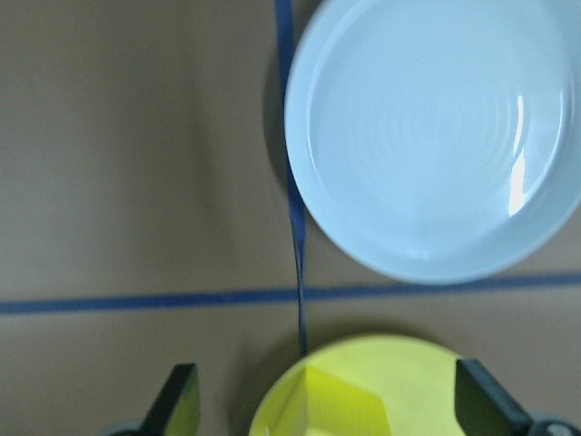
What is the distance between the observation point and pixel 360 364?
29.7cm

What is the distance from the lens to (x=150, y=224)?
279 mm

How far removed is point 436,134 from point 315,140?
76mm

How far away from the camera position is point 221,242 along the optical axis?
0.925 ft

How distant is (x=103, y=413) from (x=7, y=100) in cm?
23.1

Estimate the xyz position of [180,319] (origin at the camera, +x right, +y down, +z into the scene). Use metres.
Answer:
(-0.080, 0.072, 0.296)

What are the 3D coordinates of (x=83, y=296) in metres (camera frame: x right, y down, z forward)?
(-0.147, 0.055, 0.293)

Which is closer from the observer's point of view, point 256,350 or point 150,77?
point 150,77

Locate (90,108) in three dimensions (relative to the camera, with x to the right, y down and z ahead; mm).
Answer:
(-127, -68, 261)

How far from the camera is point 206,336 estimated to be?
0.299 meters

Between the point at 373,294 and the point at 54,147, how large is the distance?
0.231 meters

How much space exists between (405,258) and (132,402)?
0.743 feet

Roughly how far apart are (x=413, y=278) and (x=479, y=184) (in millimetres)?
74

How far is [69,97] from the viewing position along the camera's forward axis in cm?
26.0

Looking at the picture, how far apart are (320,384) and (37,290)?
20.9 centimetres

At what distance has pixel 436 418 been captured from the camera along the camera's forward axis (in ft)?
1.007

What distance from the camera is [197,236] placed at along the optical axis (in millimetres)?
281

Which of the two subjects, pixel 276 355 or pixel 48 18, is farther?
pixel 276 355

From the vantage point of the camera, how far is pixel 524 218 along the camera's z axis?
0.271m

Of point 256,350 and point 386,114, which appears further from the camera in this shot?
point 256,350

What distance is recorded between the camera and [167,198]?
27.5 cm
